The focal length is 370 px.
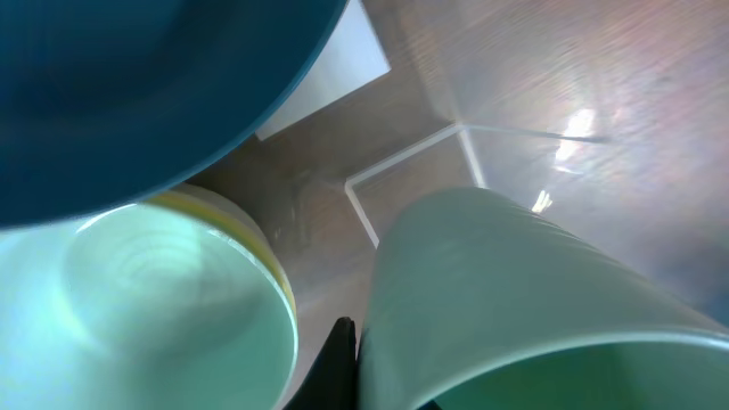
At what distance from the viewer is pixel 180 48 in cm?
13.2

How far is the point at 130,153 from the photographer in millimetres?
112

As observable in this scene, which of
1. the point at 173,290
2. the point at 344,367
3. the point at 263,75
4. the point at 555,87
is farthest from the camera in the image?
the point at 555,87

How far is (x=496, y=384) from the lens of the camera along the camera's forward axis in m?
0.107

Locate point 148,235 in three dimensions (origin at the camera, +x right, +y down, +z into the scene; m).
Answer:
(-0.098, 0.013, 0.166)

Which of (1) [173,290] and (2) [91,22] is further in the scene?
(1) [173,290]

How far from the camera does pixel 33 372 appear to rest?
150 mm

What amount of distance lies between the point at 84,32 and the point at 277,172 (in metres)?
0.093

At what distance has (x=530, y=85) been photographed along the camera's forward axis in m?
0.200

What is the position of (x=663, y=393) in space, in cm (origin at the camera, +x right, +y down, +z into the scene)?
(7.3, 4.6, 9.0)

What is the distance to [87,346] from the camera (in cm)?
17.1

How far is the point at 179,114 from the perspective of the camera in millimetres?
120

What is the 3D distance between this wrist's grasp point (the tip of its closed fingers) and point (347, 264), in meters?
0.123

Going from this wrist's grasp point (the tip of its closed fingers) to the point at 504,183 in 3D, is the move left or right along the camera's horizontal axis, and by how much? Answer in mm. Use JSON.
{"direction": "right", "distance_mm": 83}

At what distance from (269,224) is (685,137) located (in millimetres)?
261

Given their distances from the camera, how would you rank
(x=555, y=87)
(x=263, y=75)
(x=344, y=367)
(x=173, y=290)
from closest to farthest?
(x=344, y=367), (x=263, y=75), (x=173, y=290), (x=555, y=87)

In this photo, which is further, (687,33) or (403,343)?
(687,33)

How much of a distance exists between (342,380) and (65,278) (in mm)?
161

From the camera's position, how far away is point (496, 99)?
199 mm

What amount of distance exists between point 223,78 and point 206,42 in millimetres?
19

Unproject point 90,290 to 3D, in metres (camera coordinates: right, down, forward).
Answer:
(-0.126, 0.039, 0.167)

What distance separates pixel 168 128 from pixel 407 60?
11.7cm

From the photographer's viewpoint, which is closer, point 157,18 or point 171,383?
point 157,18

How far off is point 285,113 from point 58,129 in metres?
0.089

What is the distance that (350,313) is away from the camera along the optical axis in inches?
9.07

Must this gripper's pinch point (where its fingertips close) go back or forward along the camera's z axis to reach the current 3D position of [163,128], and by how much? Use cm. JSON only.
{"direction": "forward", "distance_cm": 2.2}

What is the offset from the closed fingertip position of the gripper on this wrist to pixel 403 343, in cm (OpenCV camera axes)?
(0.8, -0.8, -2.6)
